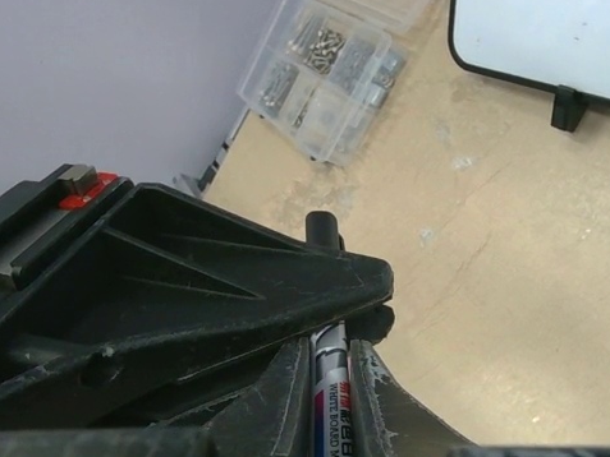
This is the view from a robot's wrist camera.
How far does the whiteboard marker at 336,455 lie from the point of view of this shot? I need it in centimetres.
Roughly 10.3 centimetres.
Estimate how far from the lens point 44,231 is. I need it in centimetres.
14.8 centimetres.
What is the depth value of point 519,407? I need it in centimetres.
Approximately 38.2 centimetres.
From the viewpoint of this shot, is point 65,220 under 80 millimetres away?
no
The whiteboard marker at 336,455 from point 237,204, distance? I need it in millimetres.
That's roughly 610 millimetres.
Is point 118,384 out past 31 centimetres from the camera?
no
